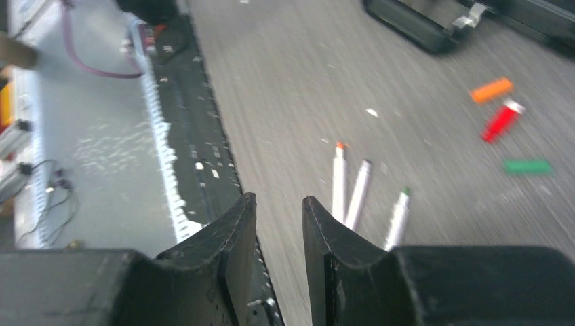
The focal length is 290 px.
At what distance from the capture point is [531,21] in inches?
9.88

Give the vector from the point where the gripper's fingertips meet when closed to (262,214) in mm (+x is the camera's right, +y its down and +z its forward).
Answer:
(-24, 43, 228)

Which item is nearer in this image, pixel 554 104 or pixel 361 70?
pixel 554 104

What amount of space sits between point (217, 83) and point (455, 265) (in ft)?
1.494

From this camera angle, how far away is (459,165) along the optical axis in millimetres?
285

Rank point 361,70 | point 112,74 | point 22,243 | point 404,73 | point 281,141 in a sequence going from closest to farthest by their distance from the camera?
point 404,73, point 361,70, point 281,141, point 112,74, point 22,243

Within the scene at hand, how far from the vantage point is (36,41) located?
2.510 ft

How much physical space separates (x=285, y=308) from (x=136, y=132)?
15.17 inches

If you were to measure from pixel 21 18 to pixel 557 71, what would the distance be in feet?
3.966

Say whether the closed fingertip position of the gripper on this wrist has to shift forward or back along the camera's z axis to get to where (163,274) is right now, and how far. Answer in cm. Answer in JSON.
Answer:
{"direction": "back", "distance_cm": 10.7}

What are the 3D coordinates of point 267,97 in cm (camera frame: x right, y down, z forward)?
(-2.3, -9.5, 40.2)

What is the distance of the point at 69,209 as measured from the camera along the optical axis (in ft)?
1.868

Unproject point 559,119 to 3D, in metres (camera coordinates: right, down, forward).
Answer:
(0.243, -0.041, 0.256)

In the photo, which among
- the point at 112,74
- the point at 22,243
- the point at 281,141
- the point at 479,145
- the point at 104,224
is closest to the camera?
the point at 479,145

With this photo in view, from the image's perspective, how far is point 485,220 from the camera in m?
0.269

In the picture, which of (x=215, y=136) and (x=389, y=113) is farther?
(x=215, y=136)

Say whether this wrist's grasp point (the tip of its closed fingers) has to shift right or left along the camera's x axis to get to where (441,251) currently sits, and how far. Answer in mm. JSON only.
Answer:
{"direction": "right", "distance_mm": 22}

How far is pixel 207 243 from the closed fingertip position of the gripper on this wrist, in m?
0.068

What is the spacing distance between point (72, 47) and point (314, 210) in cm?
80.7

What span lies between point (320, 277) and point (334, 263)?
15 millimetres

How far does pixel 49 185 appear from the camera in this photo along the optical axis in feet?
2.012

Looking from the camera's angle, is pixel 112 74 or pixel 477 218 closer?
pixel 477 218

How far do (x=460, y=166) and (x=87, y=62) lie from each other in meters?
0.728

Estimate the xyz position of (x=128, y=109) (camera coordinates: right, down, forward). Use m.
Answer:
(-0.286, -0.105, 0.536)

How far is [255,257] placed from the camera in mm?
373

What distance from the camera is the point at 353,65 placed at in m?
0.352

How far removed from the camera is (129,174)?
50.5cm
